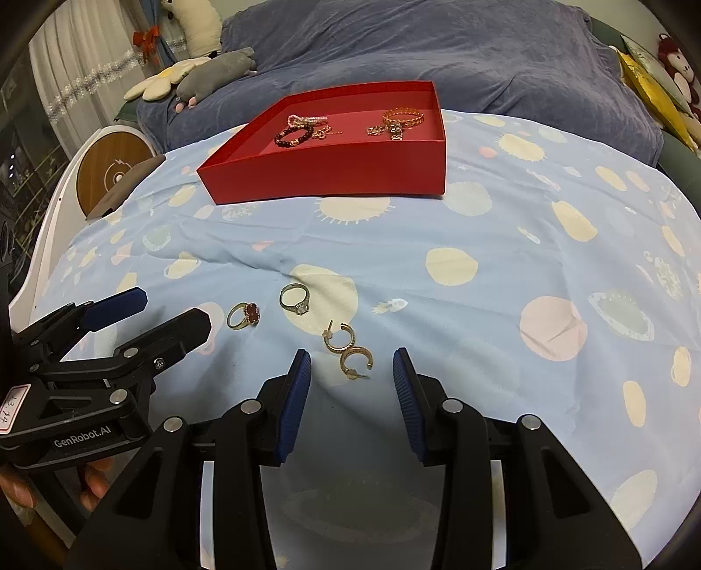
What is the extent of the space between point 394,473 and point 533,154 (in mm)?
344

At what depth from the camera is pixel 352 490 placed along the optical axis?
0.101 metres

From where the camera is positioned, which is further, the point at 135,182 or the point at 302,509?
the point at 135,182

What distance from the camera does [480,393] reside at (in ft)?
0.388

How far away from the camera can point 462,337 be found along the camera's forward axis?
0.452 ft

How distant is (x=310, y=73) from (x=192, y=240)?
84.3 centimetres

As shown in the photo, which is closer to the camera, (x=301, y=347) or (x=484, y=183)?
(x=301, y=347)

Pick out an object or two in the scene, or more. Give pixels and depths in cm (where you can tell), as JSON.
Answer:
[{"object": "red tray", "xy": [324, 175], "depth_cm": 21.4}, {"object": "clear stone", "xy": [295, 299]}, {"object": "red stone", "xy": [243, 315], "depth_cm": 17.1}]

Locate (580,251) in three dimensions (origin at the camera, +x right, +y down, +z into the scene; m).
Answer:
(0.180, -0.026, 0.153)

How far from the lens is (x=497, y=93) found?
1.822ft

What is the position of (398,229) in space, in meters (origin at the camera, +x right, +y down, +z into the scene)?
(0.035, -0.041, 0.196)

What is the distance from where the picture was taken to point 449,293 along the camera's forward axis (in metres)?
0.156

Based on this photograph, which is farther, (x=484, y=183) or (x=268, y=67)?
(x=268, y=67)

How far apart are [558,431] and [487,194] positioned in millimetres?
191

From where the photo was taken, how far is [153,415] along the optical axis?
0.133 metres

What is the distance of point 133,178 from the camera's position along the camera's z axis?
42.2 cm

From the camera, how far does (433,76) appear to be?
1.935ft

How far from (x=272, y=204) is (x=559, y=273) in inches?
9.87
